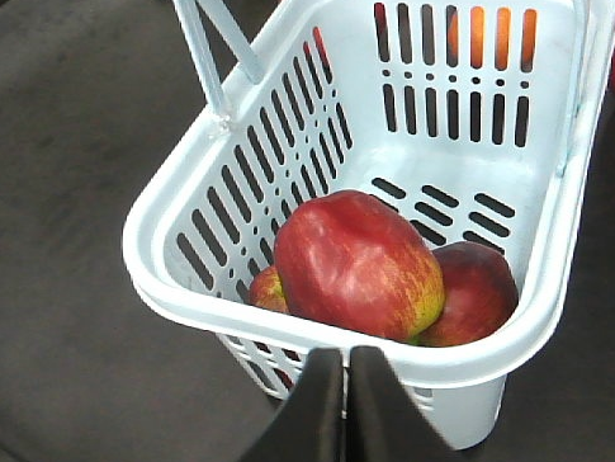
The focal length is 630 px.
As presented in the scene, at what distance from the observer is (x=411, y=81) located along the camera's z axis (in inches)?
17.64

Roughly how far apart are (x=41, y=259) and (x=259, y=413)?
0.234 meters

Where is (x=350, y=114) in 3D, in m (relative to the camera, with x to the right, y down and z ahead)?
(0.033, -0.088, 0.477)

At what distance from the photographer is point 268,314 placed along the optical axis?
0.262 metres

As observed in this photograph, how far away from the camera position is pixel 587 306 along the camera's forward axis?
0.391 m

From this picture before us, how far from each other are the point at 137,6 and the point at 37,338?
0.463 metres

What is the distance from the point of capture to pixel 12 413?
0.428 m

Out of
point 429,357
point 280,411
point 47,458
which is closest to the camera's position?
point 280,411

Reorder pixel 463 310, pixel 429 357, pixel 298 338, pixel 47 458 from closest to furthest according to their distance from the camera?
pixel 429 357 → pixel 298 338 → pixel 463 310 → pixel 47 458

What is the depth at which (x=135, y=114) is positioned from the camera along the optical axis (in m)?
0.623

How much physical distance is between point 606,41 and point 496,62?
0.354 feet

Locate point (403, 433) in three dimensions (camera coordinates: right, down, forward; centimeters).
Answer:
(1.3, 2.8, 8.5)

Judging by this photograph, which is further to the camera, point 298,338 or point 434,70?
point 434,70

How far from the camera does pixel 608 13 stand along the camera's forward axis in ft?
1.047

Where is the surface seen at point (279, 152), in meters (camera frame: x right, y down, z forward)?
(-0.021, -0.058, 0.472)

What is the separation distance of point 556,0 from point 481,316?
193 millimetres

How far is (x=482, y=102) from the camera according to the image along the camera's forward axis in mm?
437

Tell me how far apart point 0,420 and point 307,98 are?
0.296 meters

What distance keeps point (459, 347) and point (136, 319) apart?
0.295 meters

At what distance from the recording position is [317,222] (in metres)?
0.286

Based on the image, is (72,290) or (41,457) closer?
(41,457)

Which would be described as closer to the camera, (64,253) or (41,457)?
(41,457)

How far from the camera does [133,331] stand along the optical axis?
455 mm
